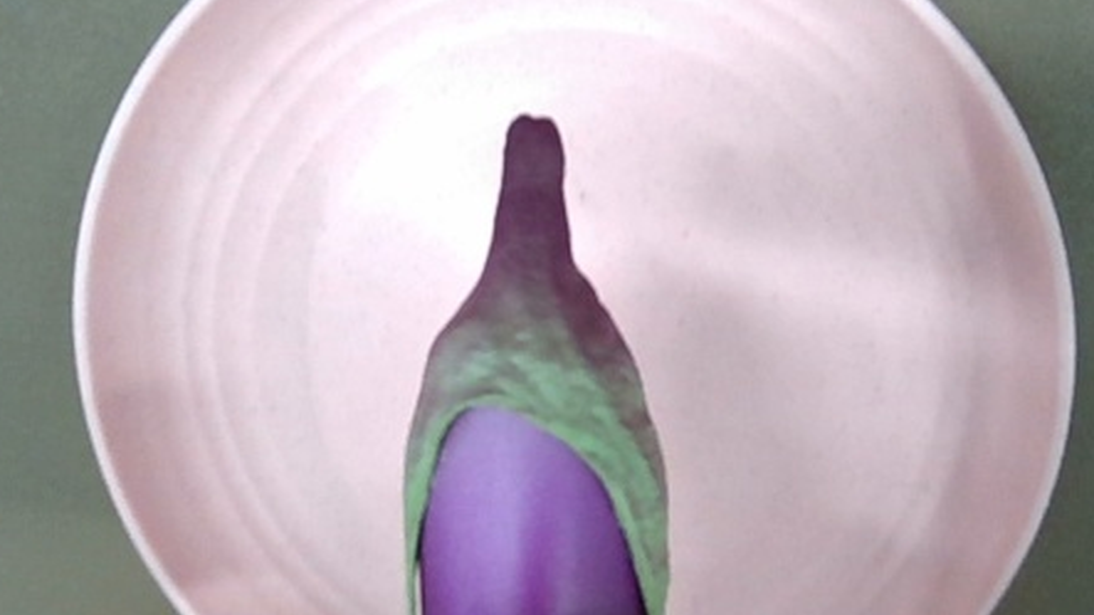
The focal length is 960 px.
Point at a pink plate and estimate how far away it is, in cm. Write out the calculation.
Position in the image: (818, 240)
Edge pixels: (77, 267), (1073, 354)
Apparent size = sqrt((1073 - 77)^2 + (354 - 267)^2) = 1000 px
Real size ≈ 19.4 cm
Depth = focal length * real size / apparent size = 960 * 19.4 / 1000 = 18.6 cm
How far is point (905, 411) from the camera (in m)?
0.204
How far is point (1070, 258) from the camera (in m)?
0.198
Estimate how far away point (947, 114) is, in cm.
17.5
